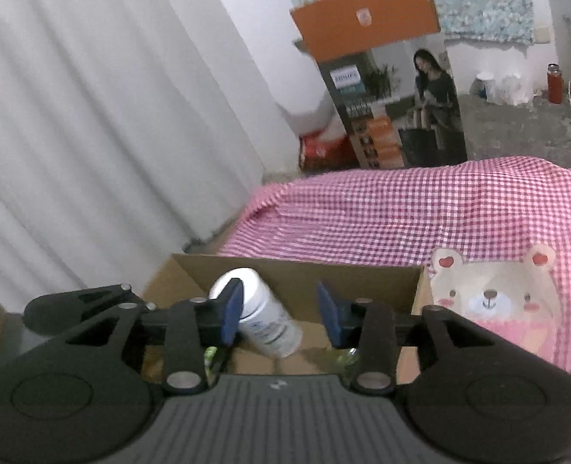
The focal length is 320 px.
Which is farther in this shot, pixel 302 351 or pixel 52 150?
pixel 52 150

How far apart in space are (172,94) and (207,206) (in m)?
0.55

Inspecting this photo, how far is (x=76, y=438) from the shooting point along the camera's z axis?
3.8cm

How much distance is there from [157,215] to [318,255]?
1033 mm

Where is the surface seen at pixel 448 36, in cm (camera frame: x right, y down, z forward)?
(79.2, -93.3, 121.4)

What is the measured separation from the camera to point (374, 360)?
6.7 centimetres

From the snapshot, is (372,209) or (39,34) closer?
(372,209)

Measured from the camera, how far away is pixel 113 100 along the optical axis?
3.546 feet

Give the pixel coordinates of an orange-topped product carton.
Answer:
(387, 75)

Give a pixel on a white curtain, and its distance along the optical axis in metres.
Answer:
[80,97], 0.981 metres

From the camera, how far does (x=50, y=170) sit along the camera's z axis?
0.94 m

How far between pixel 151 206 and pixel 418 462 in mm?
1399

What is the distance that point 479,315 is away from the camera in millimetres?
301

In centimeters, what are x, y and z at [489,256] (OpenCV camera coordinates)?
(25.6, 3.3, 34.9)

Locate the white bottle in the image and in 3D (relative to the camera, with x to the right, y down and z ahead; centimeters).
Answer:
(261, 317), at (-2.3, 8.6, 31.6)

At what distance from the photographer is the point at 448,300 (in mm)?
333

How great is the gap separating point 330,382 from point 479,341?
42mm

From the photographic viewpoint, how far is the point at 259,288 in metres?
0.32

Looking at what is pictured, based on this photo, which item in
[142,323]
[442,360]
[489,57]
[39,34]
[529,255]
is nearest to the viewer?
[442,360]

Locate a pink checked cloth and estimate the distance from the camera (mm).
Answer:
[404,209], 455 mm

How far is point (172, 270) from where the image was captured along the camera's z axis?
0.42 metres
